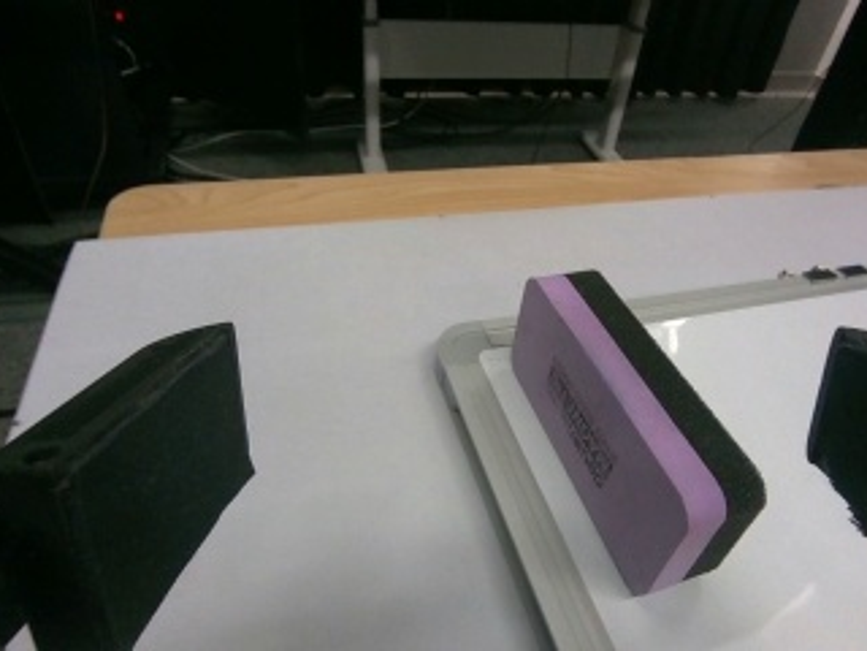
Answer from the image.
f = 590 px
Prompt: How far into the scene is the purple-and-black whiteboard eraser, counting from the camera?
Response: 16.2 cm

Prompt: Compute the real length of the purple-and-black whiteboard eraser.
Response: 10.9 cm

